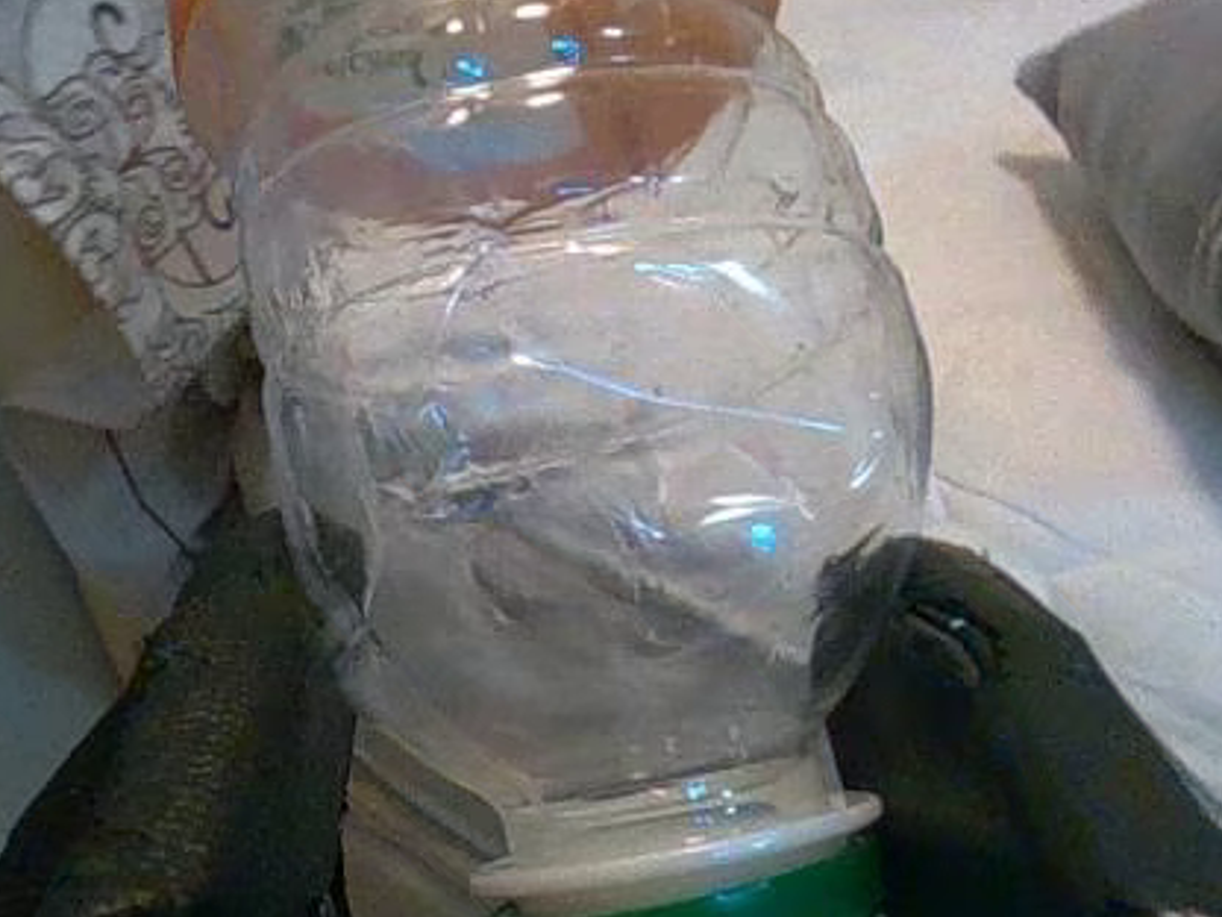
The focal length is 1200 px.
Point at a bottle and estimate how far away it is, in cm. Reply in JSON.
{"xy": [588, 336], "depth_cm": 7.7}
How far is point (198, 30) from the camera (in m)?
0.09
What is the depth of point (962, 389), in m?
0.43
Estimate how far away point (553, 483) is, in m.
0.07
